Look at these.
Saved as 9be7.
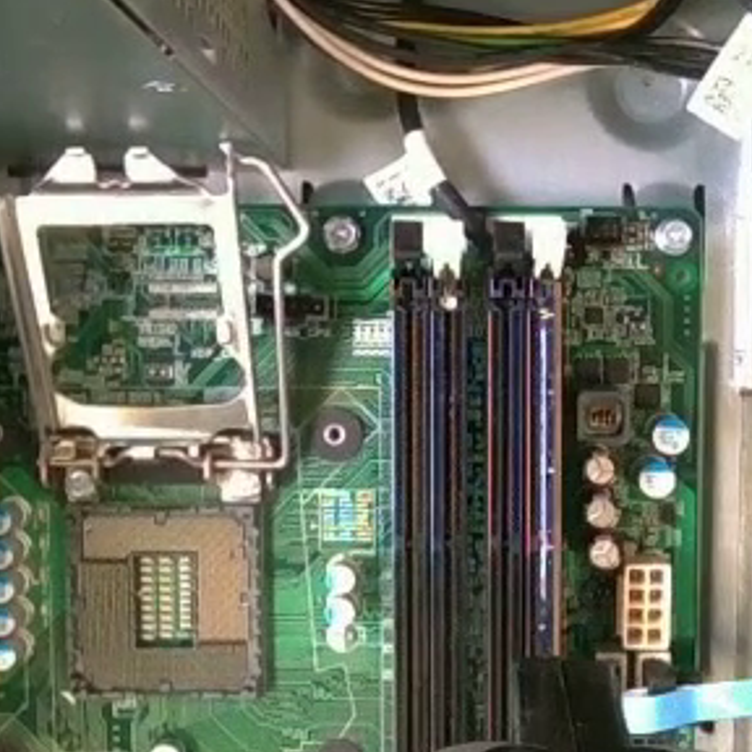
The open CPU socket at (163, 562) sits 23 centimeters from the camera.
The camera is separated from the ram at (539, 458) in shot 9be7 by 22 centimeters.
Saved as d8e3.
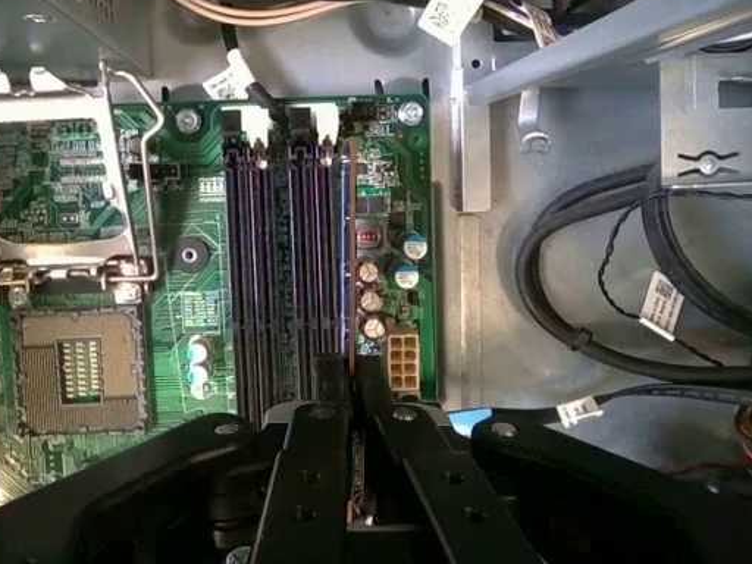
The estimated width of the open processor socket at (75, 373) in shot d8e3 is 4 centimeters.
